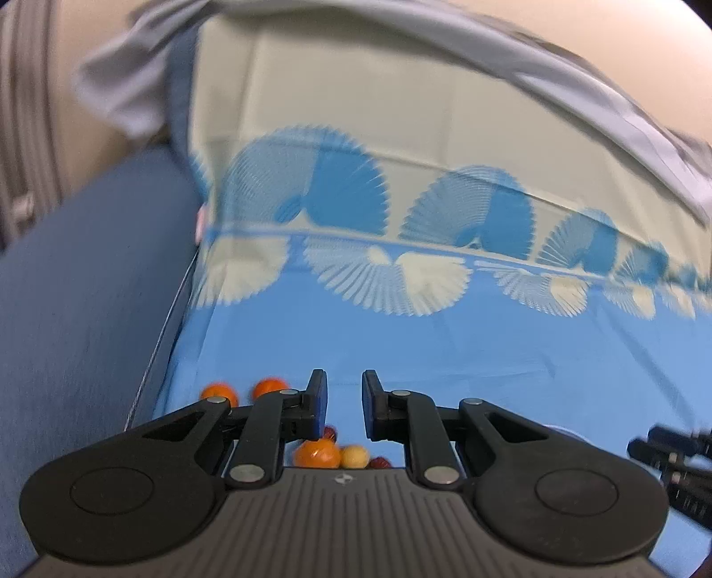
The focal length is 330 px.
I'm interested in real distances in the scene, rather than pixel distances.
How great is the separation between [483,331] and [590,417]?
20.9cm

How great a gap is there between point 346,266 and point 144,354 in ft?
1.070

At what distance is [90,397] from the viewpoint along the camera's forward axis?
7.22 inches

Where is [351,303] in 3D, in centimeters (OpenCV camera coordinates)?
(0.6, 0.9, 46.6)

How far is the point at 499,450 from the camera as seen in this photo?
6.5cm

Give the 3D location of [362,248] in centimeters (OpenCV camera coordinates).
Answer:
(2.5, -8.0, 54.0)

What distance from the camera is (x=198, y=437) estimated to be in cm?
7.1

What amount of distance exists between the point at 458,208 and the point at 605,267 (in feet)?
1.519

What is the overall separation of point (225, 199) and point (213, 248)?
0.078m

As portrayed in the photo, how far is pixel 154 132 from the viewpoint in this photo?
43.6 centimetres

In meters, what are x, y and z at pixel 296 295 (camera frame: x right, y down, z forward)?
(-0.072, -0.003, 0.468)

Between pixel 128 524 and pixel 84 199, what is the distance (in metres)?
0.411

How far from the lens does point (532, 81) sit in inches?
16.28

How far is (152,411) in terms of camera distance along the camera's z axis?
0.288 m

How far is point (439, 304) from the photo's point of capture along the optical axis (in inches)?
18.98

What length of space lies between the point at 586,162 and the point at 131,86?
846 millimetres

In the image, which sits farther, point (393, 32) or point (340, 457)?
point (393, 32)

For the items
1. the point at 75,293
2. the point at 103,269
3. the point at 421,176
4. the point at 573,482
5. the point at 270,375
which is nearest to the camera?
the point at 573,482

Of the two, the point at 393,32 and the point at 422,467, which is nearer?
the point at 422,467

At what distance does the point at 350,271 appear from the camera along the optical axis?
1.683 ft

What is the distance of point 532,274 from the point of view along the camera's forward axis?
576mm

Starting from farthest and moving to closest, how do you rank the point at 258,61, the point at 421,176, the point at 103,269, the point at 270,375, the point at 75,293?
the point at 421,176 → the point at 258,61 → the point at 270,375 → the point at 103,269 → the point at 75,293

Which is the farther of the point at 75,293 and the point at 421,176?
the point at 421,176
